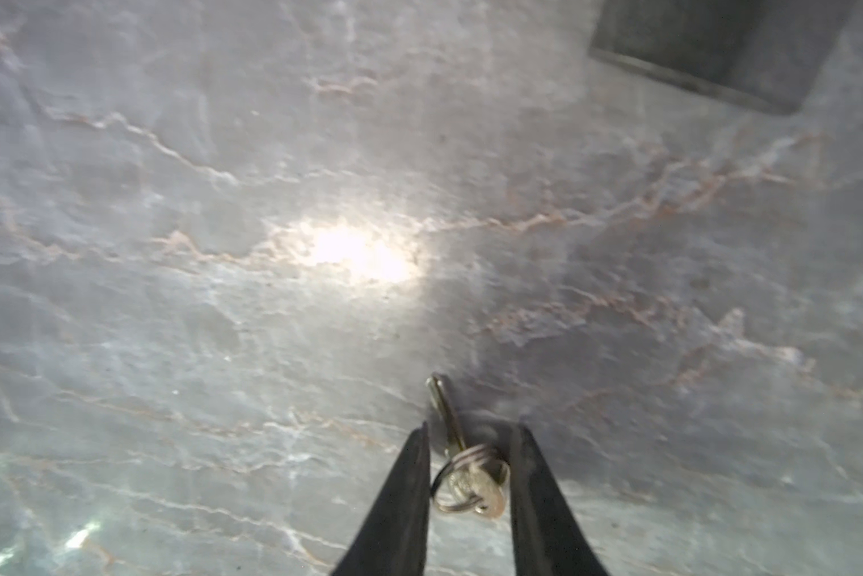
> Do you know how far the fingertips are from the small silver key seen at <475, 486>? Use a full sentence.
The small silver key seen at <475, 486> is located 1.2 centimetres from the end effector's fingertips.
